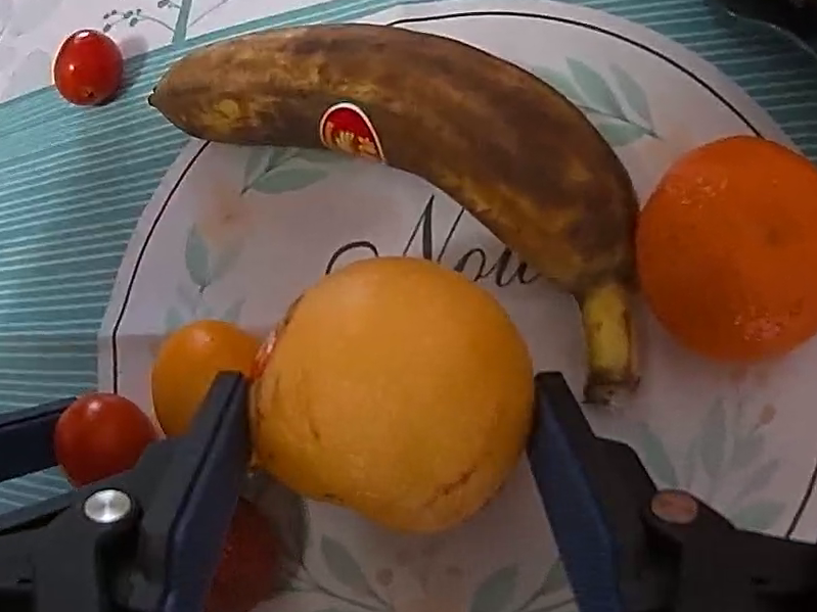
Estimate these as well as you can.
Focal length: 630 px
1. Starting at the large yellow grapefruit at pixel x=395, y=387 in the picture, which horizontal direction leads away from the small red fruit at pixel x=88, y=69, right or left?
right
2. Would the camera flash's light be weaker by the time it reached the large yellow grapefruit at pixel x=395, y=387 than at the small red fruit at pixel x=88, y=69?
no
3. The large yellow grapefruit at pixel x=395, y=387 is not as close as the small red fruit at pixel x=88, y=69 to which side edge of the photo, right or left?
left
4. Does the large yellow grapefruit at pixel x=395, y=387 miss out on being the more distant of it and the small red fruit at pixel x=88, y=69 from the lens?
yes
